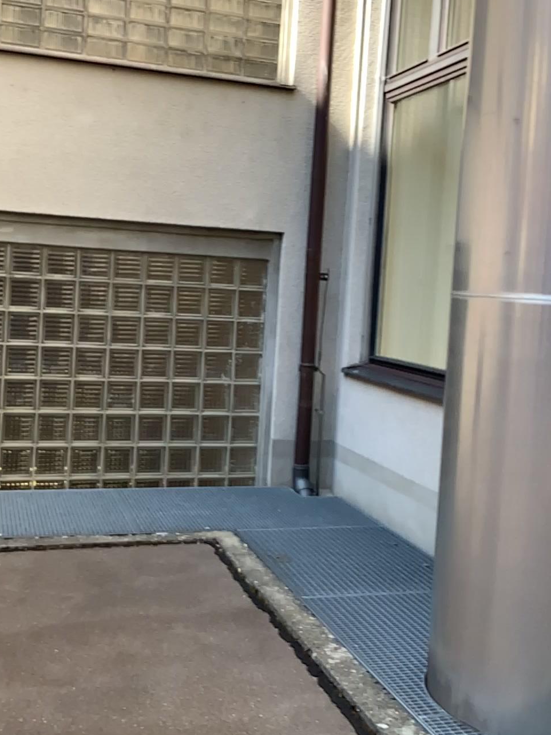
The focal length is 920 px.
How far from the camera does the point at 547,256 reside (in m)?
2.69

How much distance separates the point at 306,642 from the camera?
349cm

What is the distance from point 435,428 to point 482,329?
7.28ft

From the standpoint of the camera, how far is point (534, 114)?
2.67 m

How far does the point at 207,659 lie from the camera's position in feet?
10.9

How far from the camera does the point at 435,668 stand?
10.2 feet

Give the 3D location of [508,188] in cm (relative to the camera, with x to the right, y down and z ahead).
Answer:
(70, -54, 274)

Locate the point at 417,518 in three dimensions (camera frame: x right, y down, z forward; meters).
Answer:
(0.76, 0.80, 4.99)

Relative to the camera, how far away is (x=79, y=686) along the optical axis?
10.1 ft

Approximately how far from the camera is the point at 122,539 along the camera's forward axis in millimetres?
4647

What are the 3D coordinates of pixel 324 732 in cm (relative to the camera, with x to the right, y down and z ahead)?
(15, 110, 285)

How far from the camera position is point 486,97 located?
2.81m

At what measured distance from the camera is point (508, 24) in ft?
8.87
